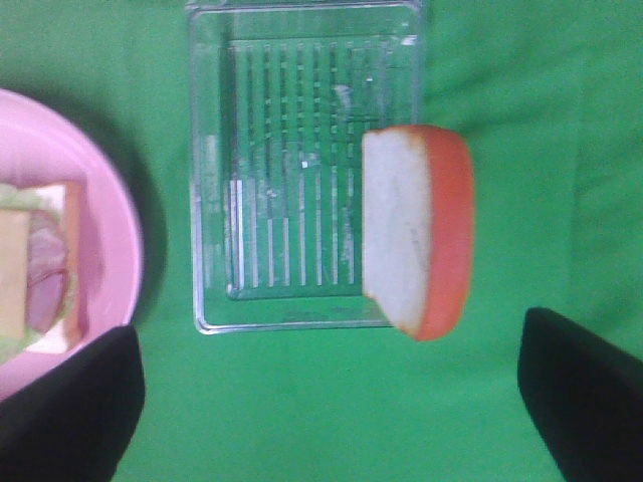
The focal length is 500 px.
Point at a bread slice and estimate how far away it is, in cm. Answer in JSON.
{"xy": [418, 170], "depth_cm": 21.9}
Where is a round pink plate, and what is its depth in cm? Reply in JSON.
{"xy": [43, 150], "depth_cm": 33.2}
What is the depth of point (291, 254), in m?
0.343
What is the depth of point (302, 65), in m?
0.335
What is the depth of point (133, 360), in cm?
11.5
